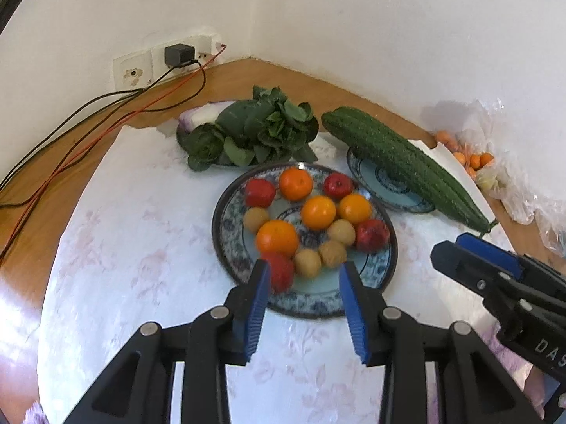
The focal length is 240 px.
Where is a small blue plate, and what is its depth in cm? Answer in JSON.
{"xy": [391, 193], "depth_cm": 29.7}
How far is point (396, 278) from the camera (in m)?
0.22
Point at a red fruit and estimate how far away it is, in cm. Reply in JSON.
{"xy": [283, 271], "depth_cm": 16.9}
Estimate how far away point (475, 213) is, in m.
0.25
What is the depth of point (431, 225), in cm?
27.9
